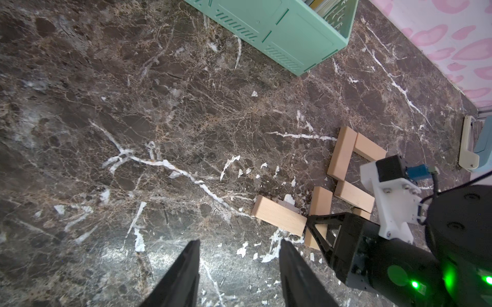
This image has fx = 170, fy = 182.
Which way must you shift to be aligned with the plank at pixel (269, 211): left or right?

Right.

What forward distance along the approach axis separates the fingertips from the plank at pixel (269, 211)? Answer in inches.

4.9 in.

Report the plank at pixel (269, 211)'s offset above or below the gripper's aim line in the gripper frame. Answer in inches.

Down: 3.7 in.

